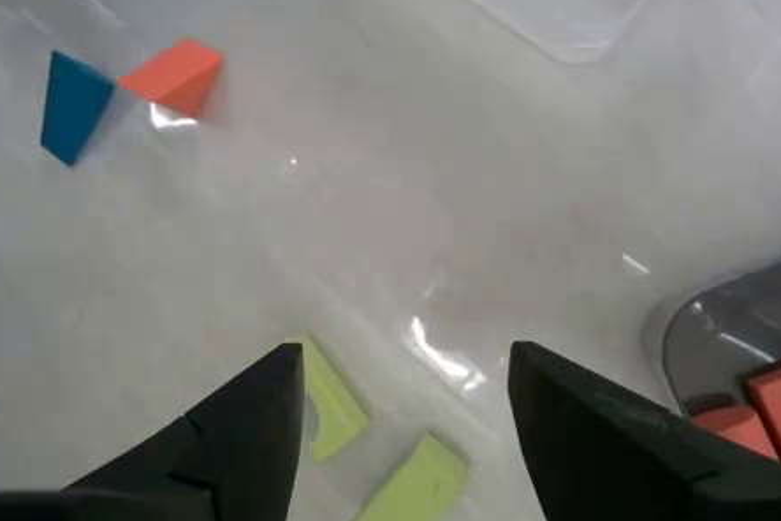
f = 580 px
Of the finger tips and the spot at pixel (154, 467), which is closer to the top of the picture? the finger tips
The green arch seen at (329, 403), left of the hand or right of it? left
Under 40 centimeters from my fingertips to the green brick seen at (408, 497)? yes
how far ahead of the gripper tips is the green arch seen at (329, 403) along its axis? 15.3 centimeters
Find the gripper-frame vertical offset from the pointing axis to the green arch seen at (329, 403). 10.5 centimeters down
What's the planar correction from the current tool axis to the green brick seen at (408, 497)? 1.1 centimeters right, then 14.4 centimeters down
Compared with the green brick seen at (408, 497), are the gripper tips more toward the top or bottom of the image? top
